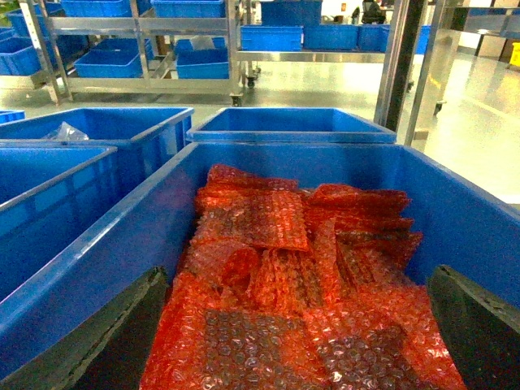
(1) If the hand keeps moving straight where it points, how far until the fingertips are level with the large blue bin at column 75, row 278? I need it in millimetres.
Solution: 70mm
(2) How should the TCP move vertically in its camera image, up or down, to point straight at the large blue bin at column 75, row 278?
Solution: down
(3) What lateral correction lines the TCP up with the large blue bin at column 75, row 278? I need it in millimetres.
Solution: left by 127mm
